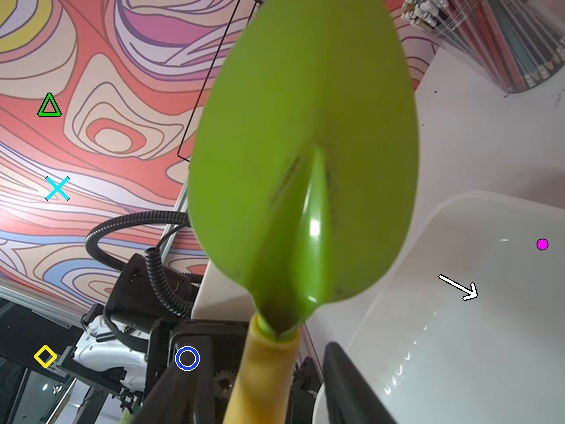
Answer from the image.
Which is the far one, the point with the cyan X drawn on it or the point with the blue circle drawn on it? The point with the cyan X drawn on it.
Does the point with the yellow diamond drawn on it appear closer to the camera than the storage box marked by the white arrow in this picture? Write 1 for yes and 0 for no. 0
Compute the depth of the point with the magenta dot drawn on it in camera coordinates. 290 mm.
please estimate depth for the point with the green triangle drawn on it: 556 mm.
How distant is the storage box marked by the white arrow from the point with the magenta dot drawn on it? 80 mm.
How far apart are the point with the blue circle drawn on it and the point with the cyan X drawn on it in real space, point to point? 724 mm.
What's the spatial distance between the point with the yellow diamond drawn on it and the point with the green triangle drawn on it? 573 mm.
